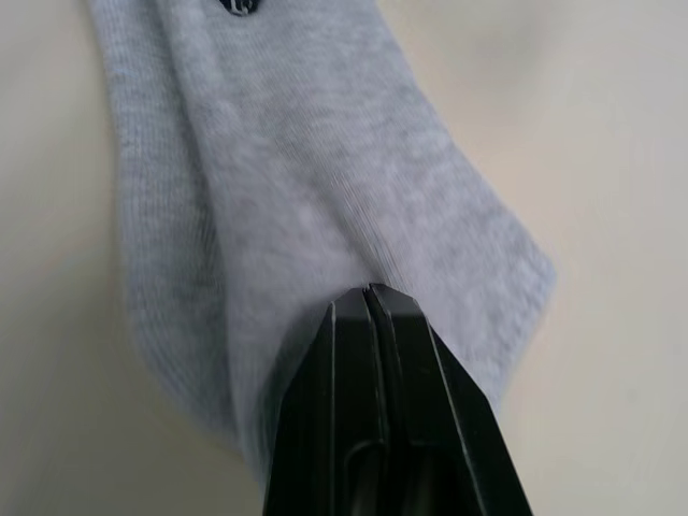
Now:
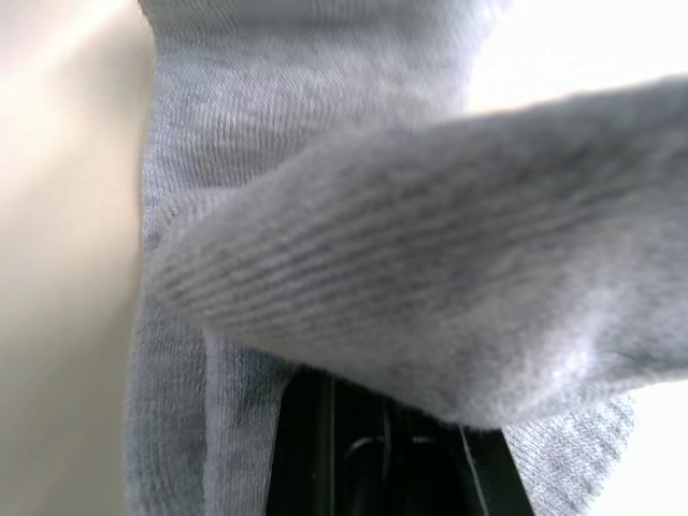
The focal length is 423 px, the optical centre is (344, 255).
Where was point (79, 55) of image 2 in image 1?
out of view
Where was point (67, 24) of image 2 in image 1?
out of view
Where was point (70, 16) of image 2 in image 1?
out of view
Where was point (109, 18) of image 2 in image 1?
out of view
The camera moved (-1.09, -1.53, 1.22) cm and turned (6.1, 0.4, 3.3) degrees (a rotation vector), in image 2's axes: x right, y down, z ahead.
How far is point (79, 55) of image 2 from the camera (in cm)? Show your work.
Same point in image 1: out of view, so can't triangulate
Depth: about 10.2 cm
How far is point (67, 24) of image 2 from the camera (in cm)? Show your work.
Same point in image 1: out of view, so can't triangulate
Depth: about 10.6 cm
